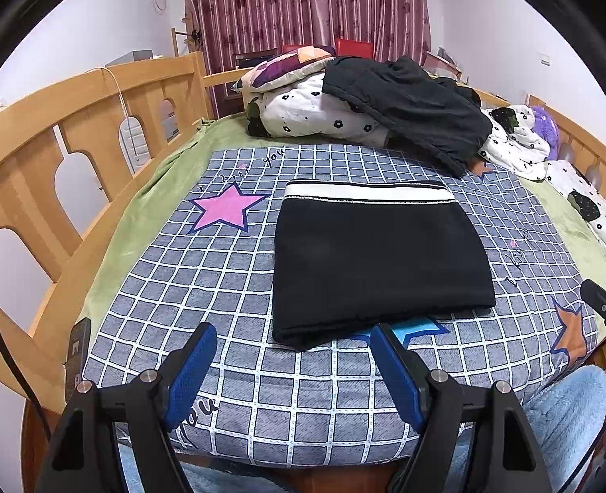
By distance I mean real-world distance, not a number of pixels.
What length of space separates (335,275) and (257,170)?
0.424m

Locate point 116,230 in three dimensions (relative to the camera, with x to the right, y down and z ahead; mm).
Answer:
(-430, -43, 450)

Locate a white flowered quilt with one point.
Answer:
(305,108)

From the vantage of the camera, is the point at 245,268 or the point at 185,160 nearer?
the point at 245,268

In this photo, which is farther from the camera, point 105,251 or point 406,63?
point 406,63

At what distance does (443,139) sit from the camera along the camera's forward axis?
565 millimetres

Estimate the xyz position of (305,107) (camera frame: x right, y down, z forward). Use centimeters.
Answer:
(1.0, -42.5, 66.7)

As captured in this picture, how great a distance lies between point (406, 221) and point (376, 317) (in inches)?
7.16

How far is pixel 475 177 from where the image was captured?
60.0 centimetres

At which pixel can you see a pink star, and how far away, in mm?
(226, 209), 496 mm

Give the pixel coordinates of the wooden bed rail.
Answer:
[38,152]

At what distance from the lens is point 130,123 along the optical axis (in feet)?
1.651

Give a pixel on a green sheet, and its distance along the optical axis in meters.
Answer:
(137, 207), 0.517 meters

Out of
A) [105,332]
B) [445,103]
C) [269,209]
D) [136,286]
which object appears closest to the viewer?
[105,332]

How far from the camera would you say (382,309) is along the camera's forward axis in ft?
0.873

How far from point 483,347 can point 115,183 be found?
2.648 ft

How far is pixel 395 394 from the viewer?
0.257 ft

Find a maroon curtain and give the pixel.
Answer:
(305,20)

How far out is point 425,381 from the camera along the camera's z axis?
0.225 ft

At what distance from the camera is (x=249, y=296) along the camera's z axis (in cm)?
33.4

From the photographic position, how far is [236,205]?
0.505 m

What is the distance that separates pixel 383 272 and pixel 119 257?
47.8 centimetres

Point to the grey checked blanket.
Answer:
[226,287]
